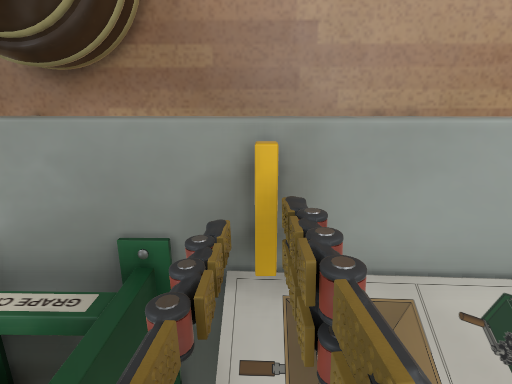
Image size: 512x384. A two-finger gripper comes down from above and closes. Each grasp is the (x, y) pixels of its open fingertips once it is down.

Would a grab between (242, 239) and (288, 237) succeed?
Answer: Yes

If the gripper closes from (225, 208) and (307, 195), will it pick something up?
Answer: Yes

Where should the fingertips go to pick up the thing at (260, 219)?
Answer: [[241, 201], [289, 202]]

